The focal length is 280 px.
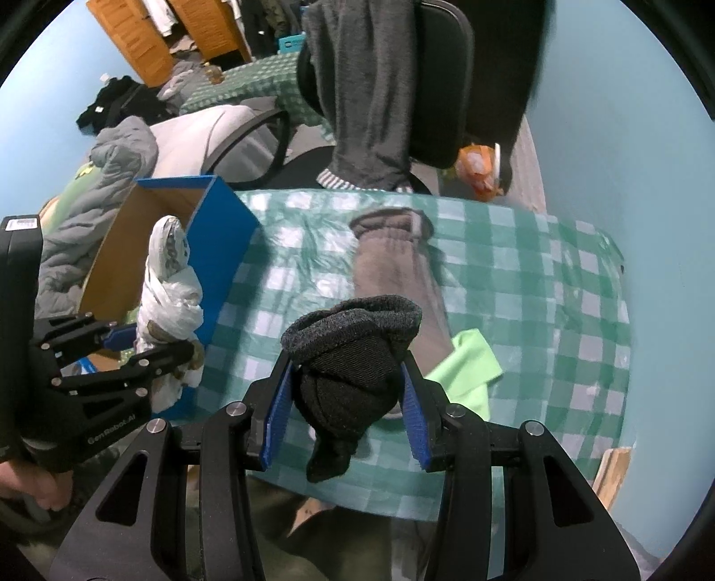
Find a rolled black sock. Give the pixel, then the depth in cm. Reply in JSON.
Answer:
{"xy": [352, 380], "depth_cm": 9.9}

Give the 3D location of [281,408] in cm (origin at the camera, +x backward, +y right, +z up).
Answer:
(-8.5, -2.2, -4.0)

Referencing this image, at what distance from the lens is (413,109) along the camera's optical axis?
0.441 meters

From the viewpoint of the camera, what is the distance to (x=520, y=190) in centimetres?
79.9

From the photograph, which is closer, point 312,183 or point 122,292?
point 122,292

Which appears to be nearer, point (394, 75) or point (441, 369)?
point (441, 369)

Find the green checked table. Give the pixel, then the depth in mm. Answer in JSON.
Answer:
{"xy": [558, 291], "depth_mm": 258}

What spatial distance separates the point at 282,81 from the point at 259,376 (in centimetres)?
151.2

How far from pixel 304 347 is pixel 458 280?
242 millimetres

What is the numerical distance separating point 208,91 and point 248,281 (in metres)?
1.829

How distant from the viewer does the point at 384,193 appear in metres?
0.349

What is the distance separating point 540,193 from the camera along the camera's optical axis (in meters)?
0.614

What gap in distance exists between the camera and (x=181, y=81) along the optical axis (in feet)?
4.344

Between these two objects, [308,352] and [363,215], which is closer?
[308,352]

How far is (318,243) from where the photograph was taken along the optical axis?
343 millimetres

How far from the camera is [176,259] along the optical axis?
0.154 metres

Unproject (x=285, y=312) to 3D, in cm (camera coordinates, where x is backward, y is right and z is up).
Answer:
(-32.2, -7.1, -2.7)

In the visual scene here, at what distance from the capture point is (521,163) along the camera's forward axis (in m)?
0.772

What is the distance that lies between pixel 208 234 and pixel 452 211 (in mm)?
297
